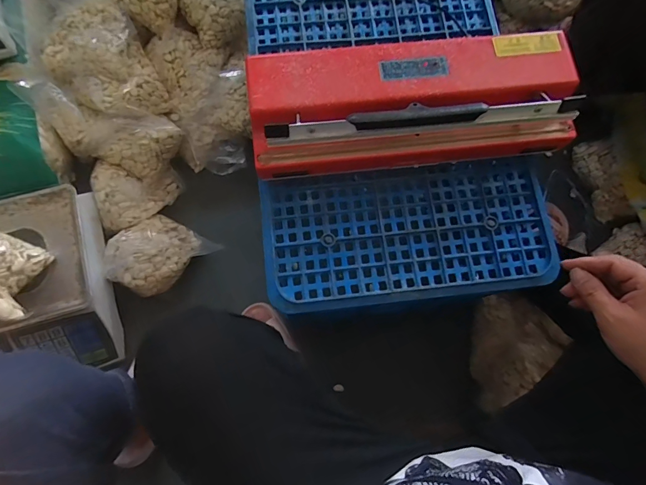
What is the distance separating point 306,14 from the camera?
1.958 feet

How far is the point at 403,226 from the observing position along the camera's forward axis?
527mm

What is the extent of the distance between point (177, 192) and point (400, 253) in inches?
22.01

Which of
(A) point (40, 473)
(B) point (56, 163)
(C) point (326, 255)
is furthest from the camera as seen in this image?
(B) point (56, 163)

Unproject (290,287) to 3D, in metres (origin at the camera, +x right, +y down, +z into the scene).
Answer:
(-0.044, 0.061, 0.500)

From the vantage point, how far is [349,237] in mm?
515

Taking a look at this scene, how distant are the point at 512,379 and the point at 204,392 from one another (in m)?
0.59

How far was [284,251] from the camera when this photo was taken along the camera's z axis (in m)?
0.51

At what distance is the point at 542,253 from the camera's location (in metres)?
0.52

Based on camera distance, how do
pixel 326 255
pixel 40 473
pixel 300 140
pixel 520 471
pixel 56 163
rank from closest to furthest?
pixel 520 471, pixel 40 473, pixel 300 140, pixel 326 255, pixel 56 163

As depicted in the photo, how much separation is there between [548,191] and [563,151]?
123 millimetres

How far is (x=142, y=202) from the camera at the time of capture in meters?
0.77

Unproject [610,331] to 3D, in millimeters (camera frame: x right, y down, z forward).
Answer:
(261, 81, 340)

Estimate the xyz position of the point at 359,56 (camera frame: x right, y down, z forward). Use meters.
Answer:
(0.047, -0.238, 0.478)

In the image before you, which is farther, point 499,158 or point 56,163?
point 56,163

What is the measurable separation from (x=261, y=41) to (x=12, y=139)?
20.91 inches

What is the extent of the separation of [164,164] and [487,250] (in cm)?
65.9

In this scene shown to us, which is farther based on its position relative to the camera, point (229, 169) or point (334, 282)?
point (229, 169)

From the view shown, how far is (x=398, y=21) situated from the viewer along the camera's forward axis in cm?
59.9

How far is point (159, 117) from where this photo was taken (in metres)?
0.78

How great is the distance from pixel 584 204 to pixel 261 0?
2.680 feet

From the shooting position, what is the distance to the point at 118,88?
2.430 ft

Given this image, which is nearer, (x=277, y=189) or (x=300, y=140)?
(x=300, y=140)
